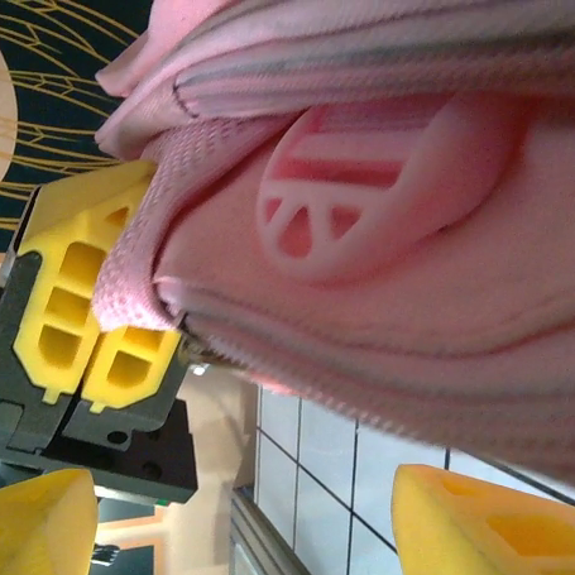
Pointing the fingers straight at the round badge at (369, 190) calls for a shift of 1.5 cm to the right and 5.8 cm up.
